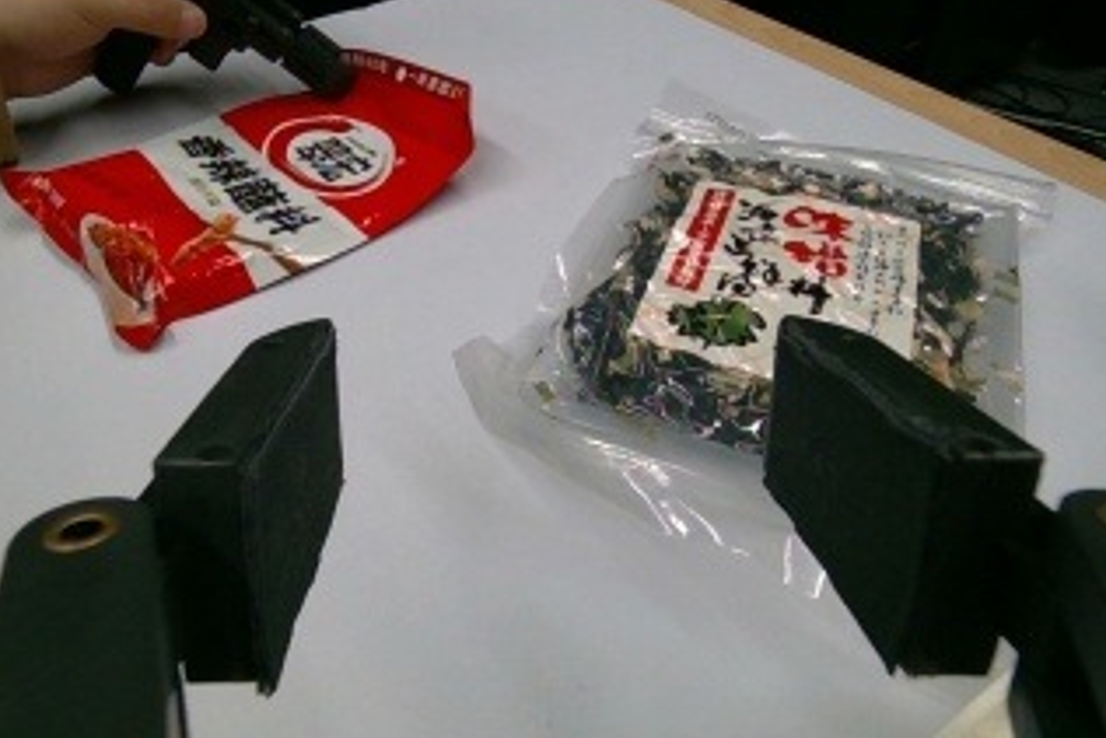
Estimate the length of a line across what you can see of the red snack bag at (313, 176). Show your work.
Physical span ~ 20.6 cm
Opposite edges: (73, 259), (470, 123)
Apparent span = sqrt((470 - 73)**2 + (259 - 123)**2) = 420 px
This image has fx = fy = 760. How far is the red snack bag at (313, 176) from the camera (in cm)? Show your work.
Distance from the camera = focal length * physical span / apparent span = 760 * 20.6 / 420 = 37.3 cm
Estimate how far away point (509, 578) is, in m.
0.237
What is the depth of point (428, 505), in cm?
25.7
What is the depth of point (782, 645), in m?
0.219
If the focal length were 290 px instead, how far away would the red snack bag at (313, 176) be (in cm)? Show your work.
Distance from the camera = focal length * physical span / apparent span = 290 * 20.6 / 420 = 14.2 cm
